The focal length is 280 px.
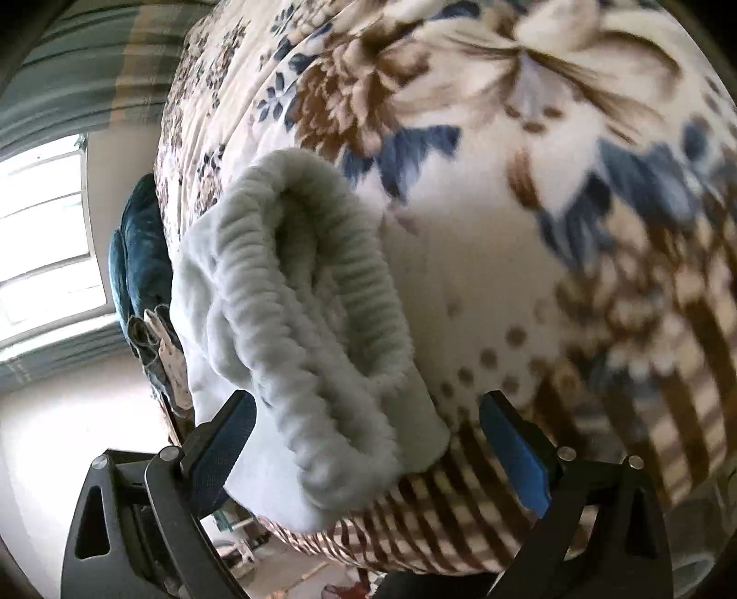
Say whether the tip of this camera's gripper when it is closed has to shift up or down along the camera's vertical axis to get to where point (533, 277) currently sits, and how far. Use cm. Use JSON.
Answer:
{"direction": "up", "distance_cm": 5.4}

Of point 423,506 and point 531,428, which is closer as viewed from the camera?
point 531,428

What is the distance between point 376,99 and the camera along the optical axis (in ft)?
0.587

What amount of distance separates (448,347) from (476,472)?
3.96 inches

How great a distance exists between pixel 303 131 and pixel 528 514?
1.309ft

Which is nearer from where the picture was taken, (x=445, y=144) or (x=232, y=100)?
(x=445, y=144)

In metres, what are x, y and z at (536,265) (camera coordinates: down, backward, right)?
(-0.024, -0.131, 0.091)

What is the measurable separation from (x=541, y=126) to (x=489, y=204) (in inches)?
2.31

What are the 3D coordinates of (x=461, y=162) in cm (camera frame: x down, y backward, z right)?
(-8.9, -14.8, 5.8)

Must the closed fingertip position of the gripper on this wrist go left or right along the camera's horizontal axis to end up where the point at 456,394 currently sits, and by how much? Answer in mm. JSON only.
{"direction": "right", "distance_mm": 61}

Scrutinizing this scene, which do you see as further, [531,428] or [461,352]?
[461,352]

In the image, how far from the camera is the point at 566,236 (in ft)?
0.379

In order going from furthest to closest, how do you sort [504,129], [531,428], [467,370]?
[467,370]
[504,129]
[531,428]

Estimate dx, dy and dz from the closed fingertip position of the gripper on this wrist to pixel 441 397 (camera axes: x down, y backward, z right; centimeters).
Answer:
(2.6, -5.9, 5.3)

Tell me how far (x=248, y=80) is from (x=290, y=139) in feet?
0.808

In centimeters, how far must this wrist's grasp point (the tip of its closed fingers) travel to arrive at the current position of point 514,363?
8.9

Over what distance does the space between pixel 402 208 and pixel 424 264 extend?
1.68 inches

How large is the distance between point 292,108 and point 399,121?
16.6 cm

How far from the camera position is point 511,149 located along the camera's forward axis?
0.124 metres

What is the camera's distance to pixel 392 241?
0.196 m

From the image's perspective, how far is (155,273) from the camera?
2.962ft

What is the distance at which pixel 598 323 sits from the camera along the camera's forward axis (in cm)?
11.0

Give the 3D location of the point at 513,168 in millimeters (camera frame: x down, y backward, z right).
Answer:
(-79, -127, 82)

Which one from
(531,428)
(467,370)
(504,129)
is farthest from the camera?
(467,370)

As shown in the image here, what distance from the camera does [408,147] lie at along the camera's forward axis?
171mm

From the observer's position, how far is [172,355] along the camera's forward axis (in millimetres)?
720

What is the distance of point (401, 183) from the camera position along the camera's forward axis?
181mm
